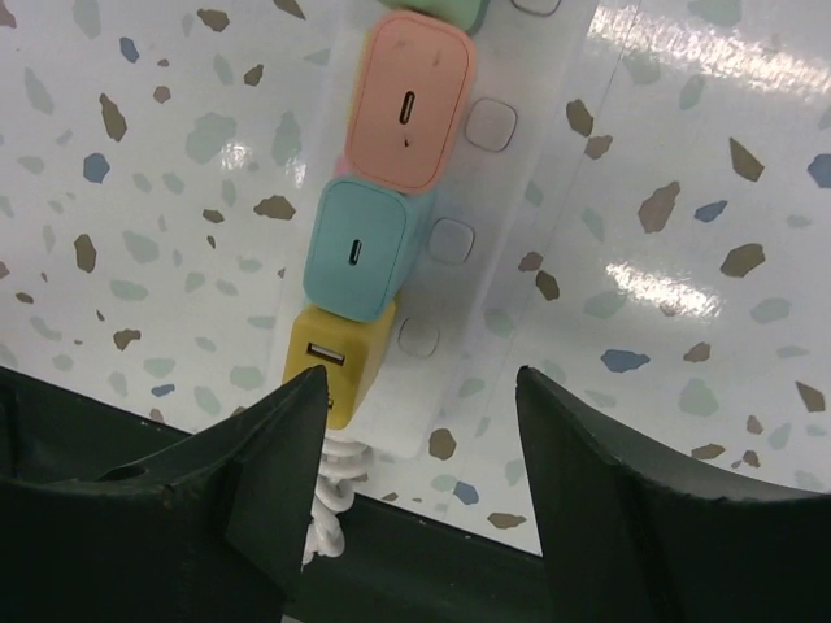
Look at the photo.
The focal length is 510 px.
### Should the yellow plug near (327, 340) go left or right, in this view, to end up in line with the gripper?
right

### Based on the image, should the gripper go right or left to line up with the teal plug near (370, 227)?
left

### To place the yellow plug near (327, 340) at the teal plug near (370, 227), would a person move it down or up in the picture?
up

